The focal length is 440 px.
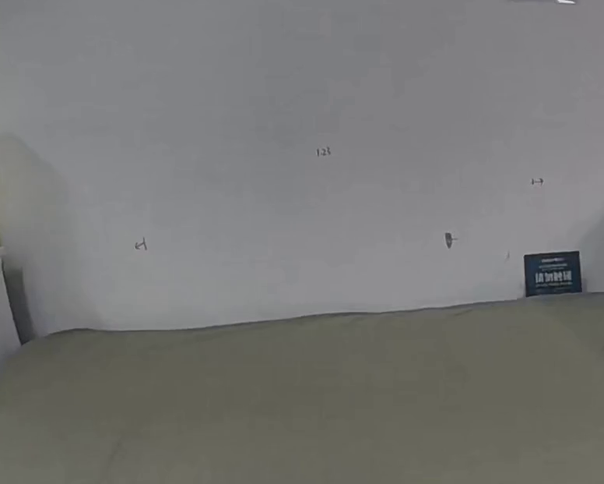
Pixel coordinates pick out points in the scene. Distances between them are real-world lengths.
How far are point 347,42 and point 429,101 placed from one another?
0.968ft

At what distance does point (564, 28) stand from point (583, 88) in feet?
0.633

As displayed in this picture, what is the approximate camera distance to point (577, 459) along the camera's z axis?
40.7 cm

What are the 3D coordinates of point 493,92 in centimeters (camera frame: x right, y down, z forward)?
(51.0, -43.8, 112.7)

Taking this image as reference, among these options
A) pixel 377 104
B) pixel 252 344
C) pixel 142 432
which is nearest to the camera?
pixel 142 432

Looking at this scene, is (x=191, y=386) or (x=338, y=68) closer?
(x=191, y=386)

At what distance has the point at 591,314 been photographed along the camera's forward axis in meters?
0.864

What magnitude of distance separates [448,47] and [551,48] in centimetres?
30.1

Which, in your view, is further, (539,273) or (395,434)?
(539,273)

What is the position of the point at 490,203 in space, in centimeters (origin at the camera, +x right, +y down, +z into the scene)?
(52.2, -12.0, 116.4)

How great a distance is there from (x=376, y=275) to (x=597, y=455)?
884 millimetres

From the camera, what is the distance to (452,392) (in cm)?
65.6

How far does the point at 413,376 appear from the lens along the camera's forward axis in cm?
75.1

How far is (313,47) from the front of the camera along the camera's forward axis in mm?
1238

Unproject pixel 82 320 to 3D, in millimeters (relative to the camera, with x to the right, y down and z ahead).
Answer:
(-828, 253, 1540)

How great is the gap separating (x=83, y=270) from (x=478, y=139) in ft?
4.505

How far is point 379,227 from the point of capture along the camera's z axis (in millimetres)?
1246

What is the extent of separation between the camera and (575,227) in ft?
3.628

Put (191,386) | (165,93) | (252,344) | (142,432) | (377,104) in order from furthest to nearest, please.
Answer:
(165,93) → (377,104) → (252,344) → (191,386) → (142,432)

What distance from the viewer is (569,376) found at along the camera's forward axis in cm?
61.0

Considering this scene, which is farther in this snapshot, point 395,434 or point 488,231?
point 488,231

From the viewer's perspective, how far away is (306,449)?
570 mm

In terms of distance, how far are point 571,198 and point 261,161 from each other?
2.992 feet
